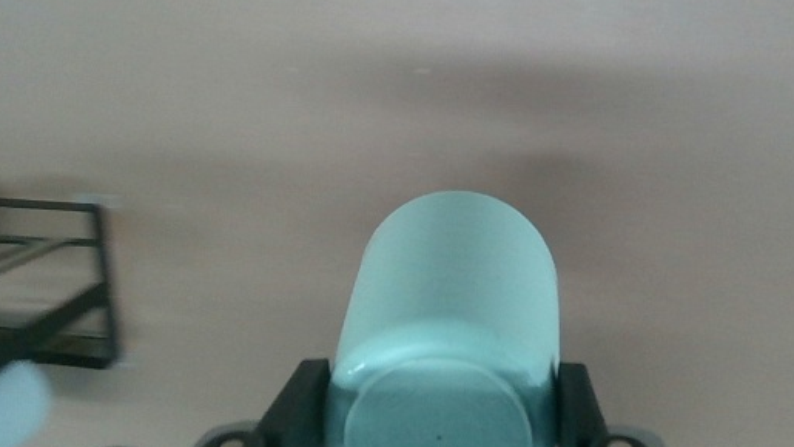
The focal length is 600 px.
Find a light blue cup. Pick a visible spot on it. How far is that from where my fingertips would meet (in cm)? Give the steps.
Where the fingertips would meet: pixel (447, 392), depth ≈ 16.4 cm
Light blue cup: pixel (440, 415), depth ≈ 13.7 cm
Ahead = object depth - fingertip depth = 13.7 - 16.4 = -2.7 cm
Right of the fingertips ≈ 0.0 cm
Down from the fingertips ≈ -0.5 cm
Total distance = √(ahead² + right² + down²) = √((-2.7)² + 0.0² + (-0.5)²) = 2.7 cm
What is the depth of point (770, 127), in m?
0.393
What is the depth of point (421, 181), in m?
0.416
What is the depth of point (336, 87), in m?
0.401
